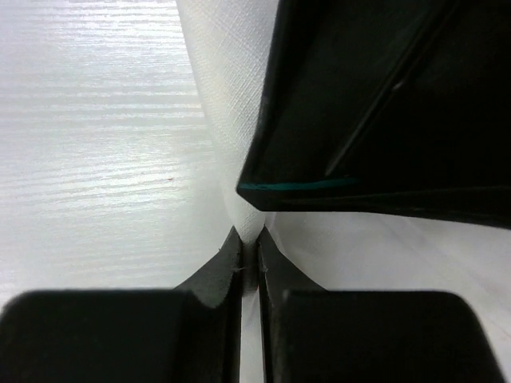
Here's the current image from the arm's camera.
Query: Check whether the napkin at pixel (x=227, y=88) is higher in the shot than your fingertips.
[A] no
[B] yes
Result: [B] yes
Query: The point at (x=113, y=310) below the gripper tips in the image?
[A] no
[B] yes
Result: [B] yes
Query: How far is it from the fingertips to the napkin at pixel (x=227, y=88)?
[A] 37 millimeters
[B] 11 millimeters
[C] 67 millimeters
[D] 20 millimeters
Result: [C] 67 millimeters
